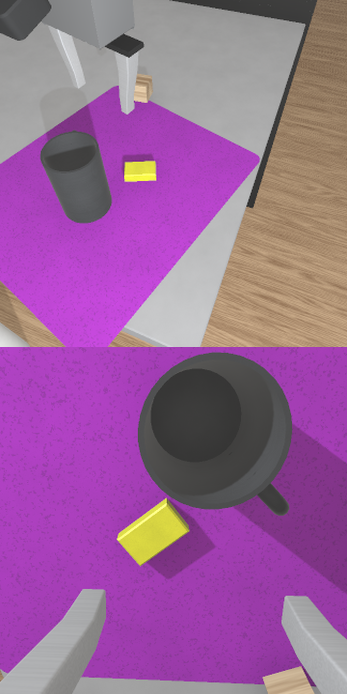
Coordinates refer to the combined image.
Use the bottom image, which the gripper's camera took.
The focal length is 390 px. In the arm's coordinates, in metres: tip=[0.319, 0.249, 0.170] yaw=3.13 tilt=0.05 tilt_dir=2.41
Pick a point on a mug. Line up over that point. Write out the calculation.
Mug: at (216, 433)
Going straight down, the gripper lands at: (178, 495)
Offset right in the image ≈ 0.027 m
Offset up in the image ≈ 0.050 m
Image right, in the arm's axes = (cos(yaw), sin(yaw)) = (cos(3.13), sin(3.13)) = (-1.000, 0.012)
Image up, in the arm's axes = (-sin(yaw), cos(yaw)) = (-0.012, -1.000)
Move = offset right × image right + offset up × image up = 0.027 × (-1.000, 0.012) + 0.050 × (-0.012, -1.000) = (-0.028, -0.050) m
Goal = tip + move = (0.319, 0.249) + (-0.028, -0.050) = (0.291, 0.199) m
Length of the move = √((-0.028)² + (-0.050)²) = 0.057 m
Already lined up (within 0.02 m)? 0.057 ≥ 0.02, so no
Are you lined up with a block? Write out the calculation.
Block: at (153, 532)
Going straight down, the gripper lands at: (178, 495)
Offset right in the image ≈ -0.019 m
Offset up in the image ≈ -0.025 m
Image right, in the arm's axes = (cos(yaw), sin(yaw)) = (cos(3.13), sin(3.13)) = (-1.000, 0.012)
Image up, in the arm's axes = (-sin(yaw), cos(yaw)) = (-0.012, -1.000)
Move = offset right × image right + offset up × image up = -0.019 × (-1.000, 0.012) + (-0.025) × (-0.012, -1.000) = (0.019, 0.025) m
Goal = tip + move = (0.319, 0.249) + (0.019, 0.025) = (0.338, 0.274) m
Length of the move = √(0.019² + 0.025²) = 0.031 m
Lined up (within 0.02 m)? 0.031 ≥ 0.02, so no
